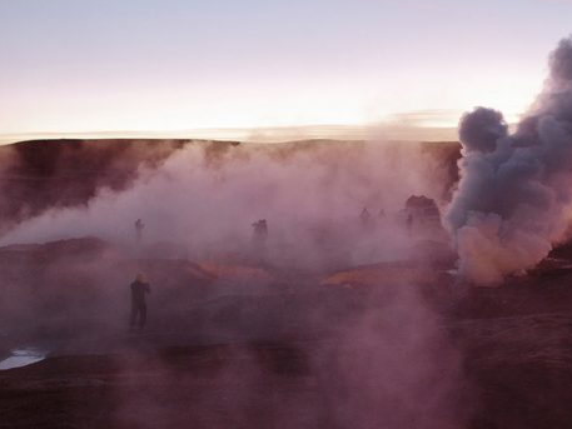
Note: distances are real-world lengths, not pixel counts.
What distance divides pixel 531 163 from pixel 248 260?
1322cm

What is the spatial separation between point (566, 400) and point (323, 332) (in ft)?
28.9

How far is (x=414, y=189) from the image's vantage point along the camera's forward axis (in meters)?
72.6

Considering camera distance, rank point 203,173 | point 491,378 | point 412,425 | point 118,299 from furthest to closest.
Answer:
point 203,173 > point 118,299 > point 491,378 > point 412,425

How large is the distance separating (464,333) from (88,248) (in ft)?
72.2

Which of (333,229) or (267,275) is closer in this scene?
(267,275)

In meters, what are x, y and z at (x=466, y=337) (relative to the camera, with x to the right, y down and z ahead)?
(4.01, 2.73, 16.57)

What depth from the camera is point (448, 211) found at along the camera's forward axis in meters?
29.5

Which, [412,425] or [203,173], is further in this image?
[203,173]

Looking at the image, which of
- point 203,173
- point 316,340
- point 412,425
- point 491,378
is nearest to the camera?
point 412,425

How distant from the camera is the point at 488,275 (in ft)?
84.4

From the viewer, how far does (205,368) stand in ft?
47.7

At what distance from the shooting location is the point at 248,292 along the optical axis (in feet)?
83.9

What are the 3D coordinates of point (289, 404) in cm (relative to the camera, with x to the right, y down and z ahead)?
(6, 291, 1147)

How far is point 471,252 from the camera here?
26500 millimetres

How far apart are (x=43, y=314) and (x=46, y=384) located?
12339mm

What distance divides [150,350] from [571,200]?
19627 mm

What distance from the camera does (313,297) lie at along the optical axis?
77.5 feet

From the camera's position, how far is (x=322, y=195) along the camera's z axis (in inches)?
2475

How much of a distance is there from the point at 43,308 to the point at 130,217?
88.8 ft

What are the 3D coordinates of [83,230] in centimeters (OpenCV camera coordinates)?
(-1283, 105, 4866)

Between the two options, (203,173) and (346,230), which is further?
(203,173)

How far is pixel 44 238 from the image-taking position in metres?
47.0
